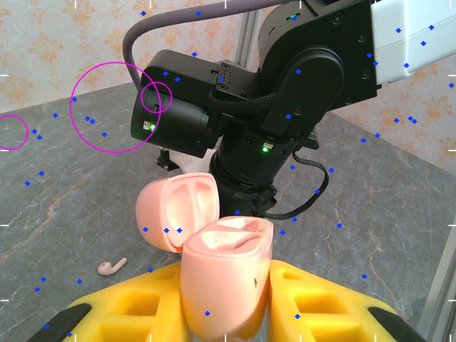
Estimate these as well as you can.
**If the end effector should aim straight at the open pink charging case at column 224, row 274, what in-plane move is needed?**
0.1 cm to the left / 2.3 cm up.

